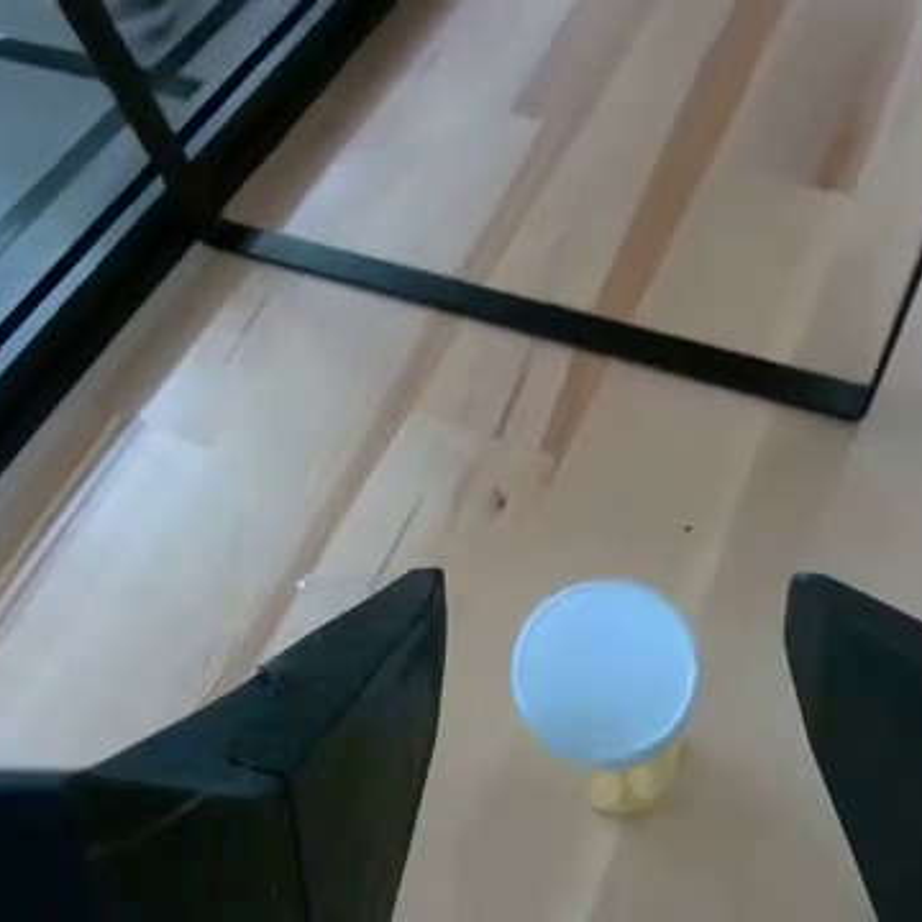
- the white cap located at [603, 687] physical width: 0.025 meters
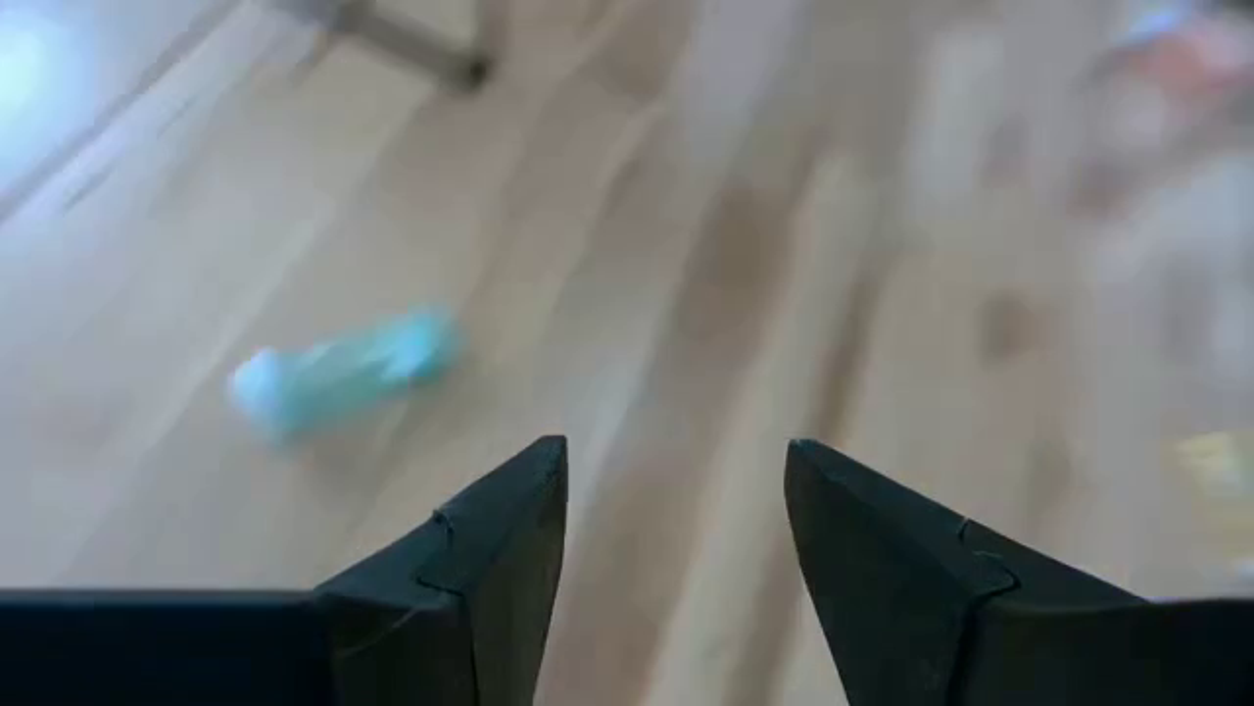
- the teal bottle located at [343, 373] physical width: 0.028 meters
